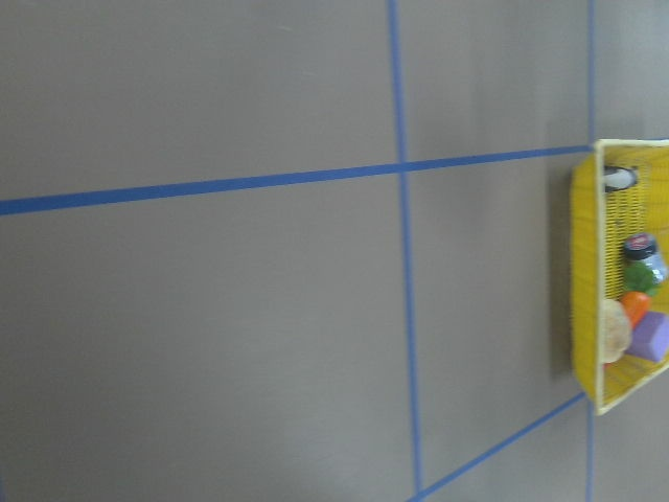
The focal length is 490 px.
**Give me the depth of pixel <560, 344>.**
Its depth is about 73.1 centimeters.

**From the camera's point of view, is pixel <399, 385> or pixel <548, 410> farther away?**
pixel <548, 410>

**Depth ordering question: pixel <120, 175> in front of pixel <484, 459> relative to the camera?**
Yes.

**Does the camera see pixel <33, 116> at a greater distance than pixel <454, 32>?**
No.

